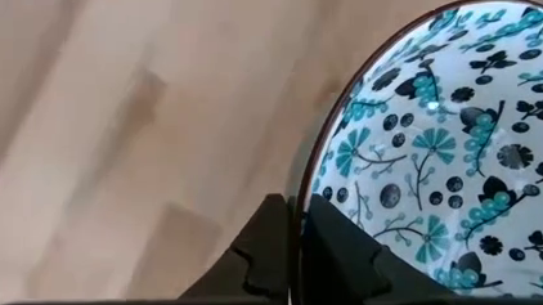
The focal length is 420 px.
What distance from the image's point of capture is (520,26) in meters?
0.13

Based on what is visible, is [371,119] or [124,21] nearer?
[371,119]

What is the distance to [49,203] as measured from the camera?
8.62 inches

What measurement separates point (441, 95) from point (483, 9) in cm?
3.9

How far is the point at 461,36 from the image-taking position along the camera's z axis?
5.10 inches

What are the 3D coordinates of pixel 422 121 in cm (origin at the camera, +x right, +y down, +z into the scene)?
(5.6, -1.1, 15.5)

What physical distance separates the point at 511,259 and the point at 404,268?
4.49 inches

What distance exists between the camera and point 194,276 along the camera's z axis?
0.25m

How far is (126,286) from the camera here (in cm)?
24.0

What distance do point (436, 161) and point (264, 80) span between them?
125mm

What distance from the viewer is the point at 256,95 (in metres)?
0.25

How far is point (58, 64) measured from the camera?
21.2 cm

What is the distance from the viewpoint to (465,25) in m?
0.12

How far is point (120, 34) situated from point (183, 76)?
0.04m

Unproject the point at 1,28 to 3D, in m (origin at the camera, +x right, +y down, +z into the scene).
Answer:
(-0.135, -0.062, 0.201)

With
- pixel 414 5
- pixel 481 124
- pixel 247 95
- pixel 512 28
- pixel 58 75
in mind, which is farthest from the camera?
pixel 414 5

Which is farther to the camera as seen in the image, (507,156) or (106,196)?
(106,196)

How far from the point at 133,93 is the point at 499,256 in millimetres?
190

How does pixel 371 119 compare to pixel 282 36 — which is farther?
pixel 282 36

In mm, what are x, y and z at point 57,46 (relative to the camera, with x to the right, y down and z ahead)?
(-112, -55, 211)

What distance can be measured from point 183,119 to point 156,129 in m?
0.02

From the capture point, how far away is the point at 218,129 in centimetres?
24.8

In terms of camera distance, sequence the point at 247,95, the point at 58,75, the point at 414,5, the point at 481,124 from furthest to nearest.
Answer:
1. the point at 414,5
2. the point at 247,95
3. the point at 58,75
4. the point at 481,124
